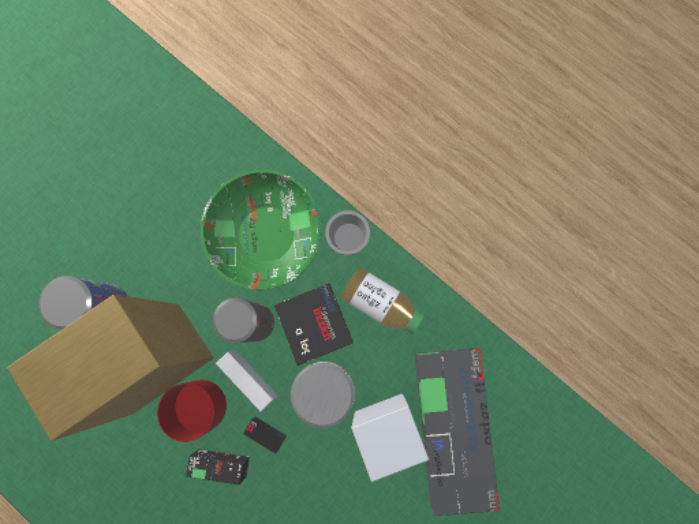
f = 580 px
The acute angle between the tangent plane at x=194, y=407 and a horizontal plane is 0 degrees.
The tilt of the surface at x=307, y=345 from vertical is 90 degrees.
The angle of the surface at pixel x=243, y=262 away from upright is 62 degrees.
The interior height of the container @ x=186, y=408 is 0.063 m.
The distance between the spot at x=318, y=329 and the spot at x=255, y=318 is 0.127 m.
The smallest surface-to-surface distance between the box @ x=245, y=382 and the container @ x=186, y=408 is 0.028 m.
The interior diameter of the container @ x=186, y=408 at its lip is 0.071 m.
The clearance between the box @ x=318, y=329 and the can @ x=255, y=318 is 0.008 m.
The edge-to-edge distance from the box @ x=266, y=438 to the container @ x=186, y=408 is 0.037 m.
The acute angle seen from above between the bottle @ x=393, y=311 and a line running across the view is 32 degrees.
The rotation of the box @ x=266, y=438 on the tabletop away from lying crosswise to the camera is 30 degrees.
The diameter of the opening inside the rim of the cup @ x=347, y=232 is 0.051 m.
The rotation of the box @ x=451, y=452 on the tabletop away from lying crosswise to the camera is 85 degrees.
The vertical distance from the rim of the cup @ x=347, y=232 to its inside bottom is 0.042 m.
